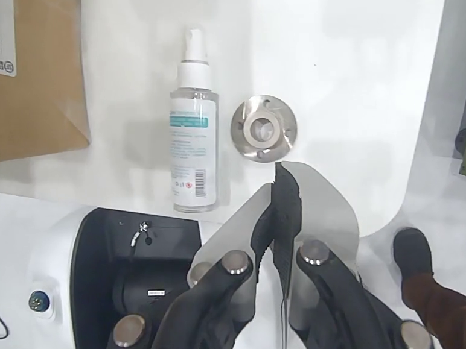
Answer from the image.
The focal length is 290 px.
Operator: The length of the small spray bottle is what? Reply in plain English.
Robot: Around 145 mm long.
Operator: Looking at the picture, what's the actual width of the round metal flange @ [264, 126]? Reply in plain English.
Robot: Probably around 56 mm.
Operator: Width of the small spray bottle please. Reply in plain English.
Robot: The small spray bottle: about 35 mm.
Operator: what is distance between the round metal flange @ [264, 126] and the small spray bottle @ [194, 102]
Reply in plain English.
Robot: That's roughly 58 mm.
